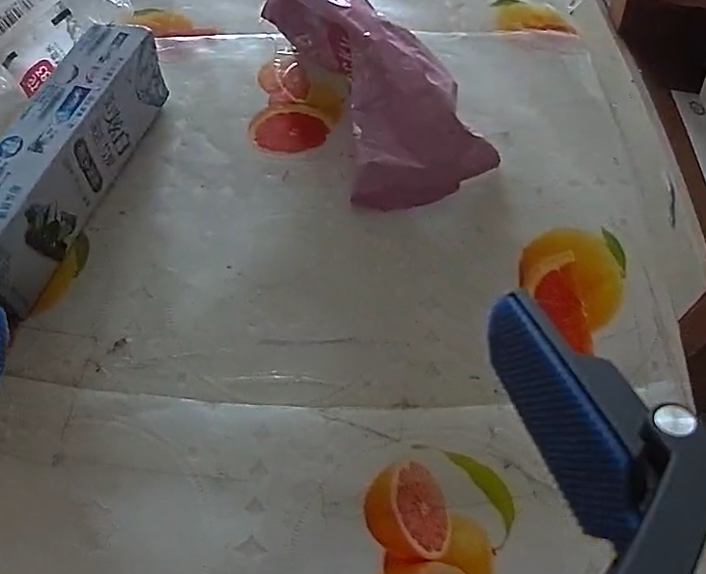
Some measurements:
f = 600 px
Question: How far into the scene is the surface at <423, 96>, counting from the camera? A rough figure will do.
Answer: approx. 251 millimetres

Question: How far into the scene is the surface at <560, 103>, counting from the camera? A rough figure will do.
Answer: approx. 302 millimetres

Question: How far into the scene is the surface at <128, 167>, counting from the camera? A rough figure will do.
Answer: approx. 279 millimetres

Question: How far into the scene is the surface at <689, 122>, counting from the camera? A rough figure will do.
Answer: approx. 541 millimetres

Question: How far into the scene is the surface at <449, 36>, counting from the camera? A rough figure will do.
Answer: approx. 329 millimetres

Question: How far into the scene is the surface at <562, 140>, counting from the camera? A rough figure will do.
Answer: approx. 289 millimetres

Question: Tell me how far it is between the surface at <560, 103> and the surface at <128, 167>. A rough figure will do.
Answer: approx. 233 millimetres

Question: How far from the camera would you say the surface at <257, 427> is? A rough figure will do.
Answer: approx. 221 millimetres

